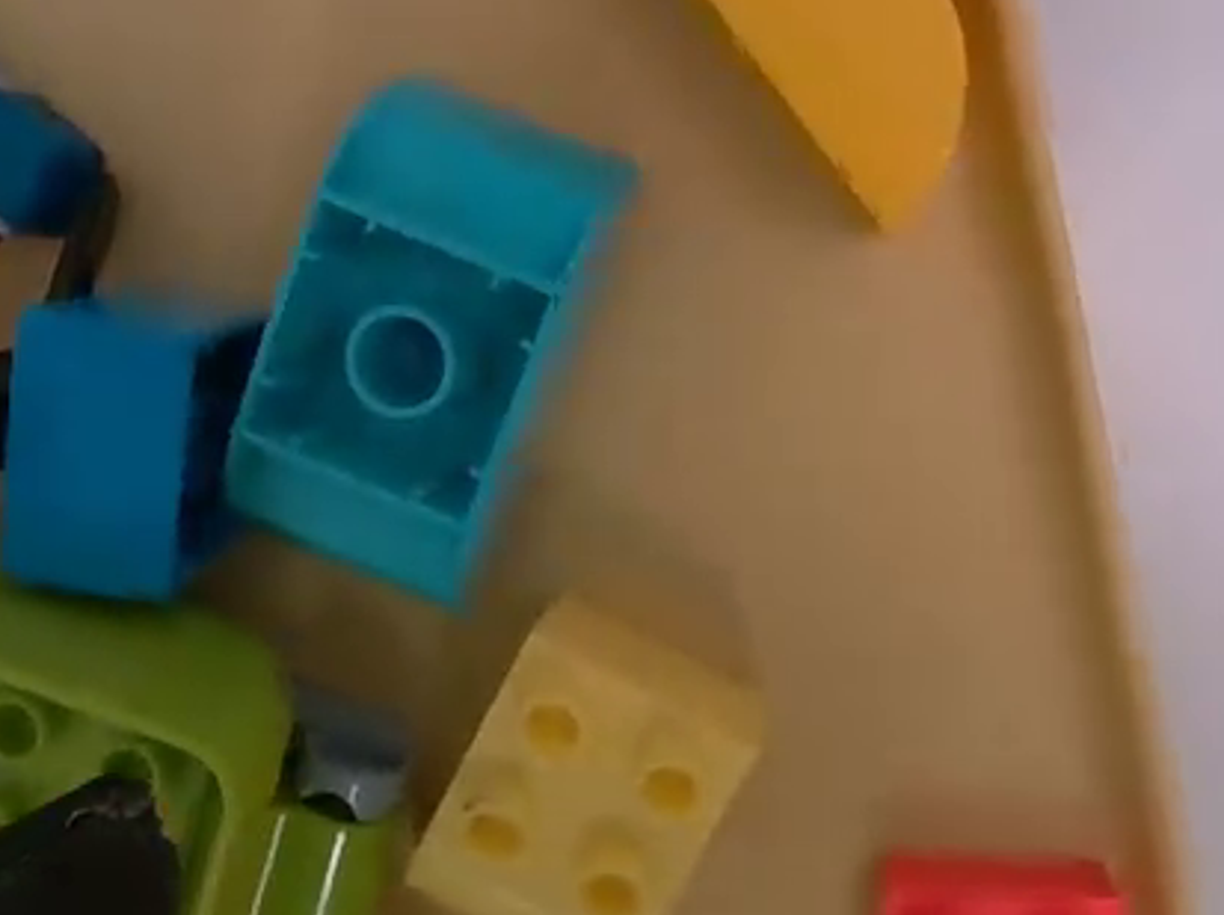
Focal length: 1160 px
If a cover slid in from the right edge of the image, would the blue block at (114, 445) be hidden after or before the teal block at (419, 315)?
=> after
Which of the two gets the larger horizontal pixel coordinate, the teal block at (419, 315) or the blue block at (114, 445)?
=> the teal block
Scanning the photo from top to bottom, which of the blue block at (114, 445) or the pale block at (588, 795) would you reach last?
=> the pale block
